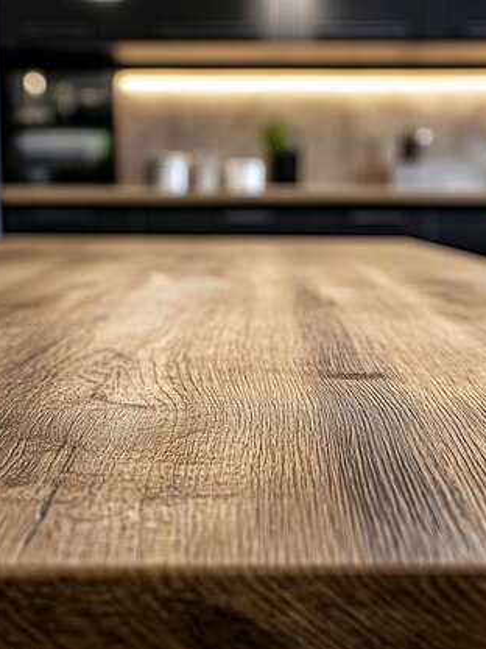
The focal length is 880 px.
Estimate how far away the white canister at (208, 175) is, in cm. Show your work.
Endpoints: (206, 150), (206, 195)
Physical size ≈ 19.1 cm
Size in pixels = 195 - 150 = 45 px
Distance from the camera = focal length · physical size / size in pixels = 880 · 19.1 / 45 = 373.5 cm
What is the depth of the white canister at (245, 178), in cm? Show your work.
Endpoints: (223, 175), (266, 175)
Physical size ≈ 17.9 cm
Size in pixels = 266 - 223 = 43 px
Distance from the camera = focal length · physical size / size in pixels = 880 · 17.9 / 43 = 366.3 cm
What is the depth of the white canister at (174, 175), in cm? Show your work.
Endpoints: (172, 150), (172, 195)
Physical size ≈ 19.0 cm
Size in pixels = 195 - 150 = 45 px
Distance from the camera = focal length · physical size / size in pixels = 880 · 19.0 / 45 = 371.6 cm
